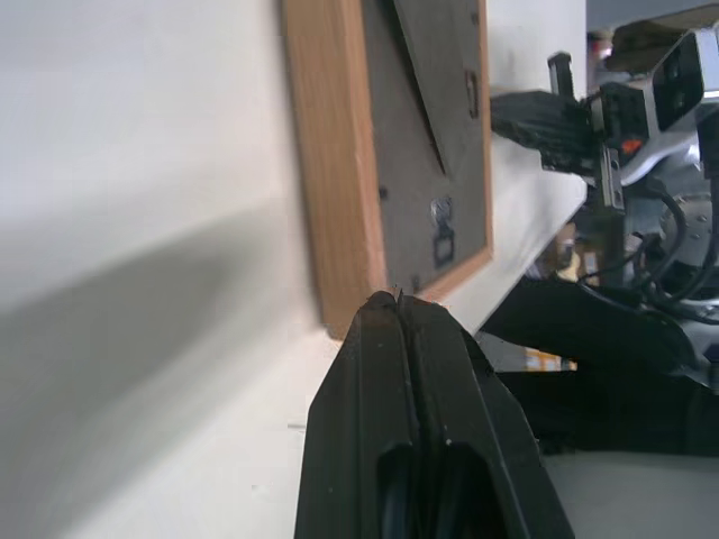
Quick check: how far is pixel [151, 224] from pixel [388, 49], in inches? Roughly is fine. Approx. 3 in
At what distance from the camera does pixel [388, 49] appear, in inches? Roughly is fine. Approx. 5 in
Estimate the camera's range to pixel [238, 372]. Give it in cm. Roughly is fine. Approx. 13 cm
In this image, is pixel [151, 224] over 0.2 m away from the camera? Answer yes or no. No
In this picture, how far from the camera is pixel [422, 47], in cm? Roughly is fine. Approx. 15 cm
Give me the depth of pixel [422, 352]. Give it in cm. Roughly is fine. Approx. 7 cm
